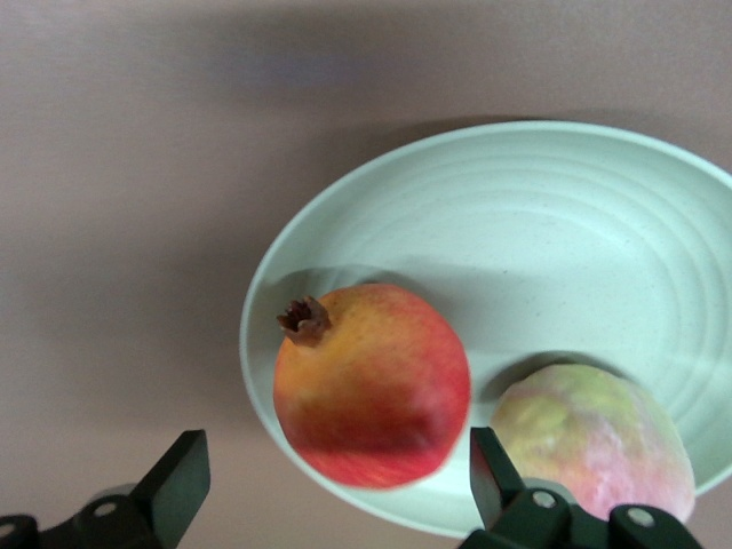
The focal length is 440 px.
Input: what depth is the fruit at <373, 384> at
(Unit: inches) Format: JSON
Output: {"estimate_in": 5.5}
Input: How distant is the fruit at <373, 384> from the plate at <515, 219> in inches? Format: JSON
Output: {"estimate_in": 3.3}
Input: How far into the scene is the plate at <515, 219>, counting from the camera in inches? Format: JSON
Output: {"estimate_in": 6.7}
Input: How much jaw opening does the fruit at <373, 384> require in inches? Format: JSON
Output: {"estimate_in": 2.8}
